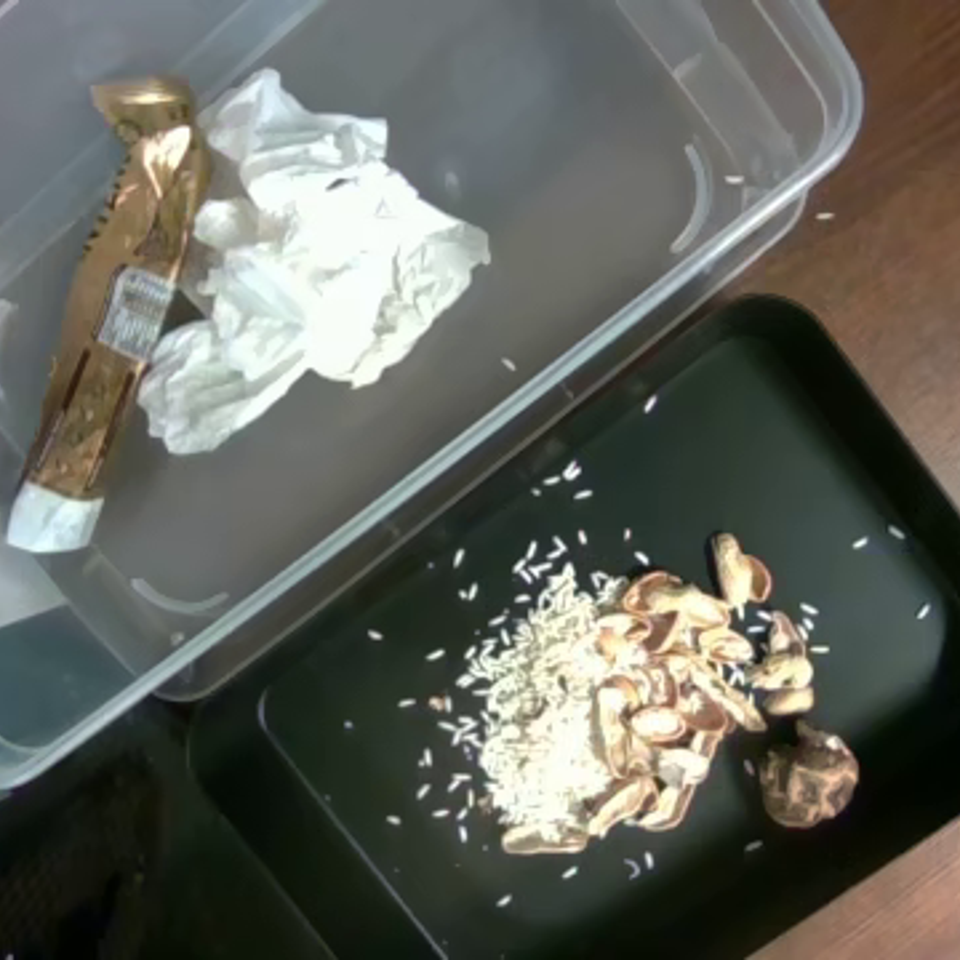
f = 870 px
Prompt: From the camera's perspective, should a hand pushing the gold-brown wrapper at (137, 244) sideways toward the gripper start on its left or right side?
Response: left

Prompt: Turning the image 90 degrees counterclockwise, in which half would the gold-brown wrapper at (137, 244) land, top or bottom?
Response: bottom

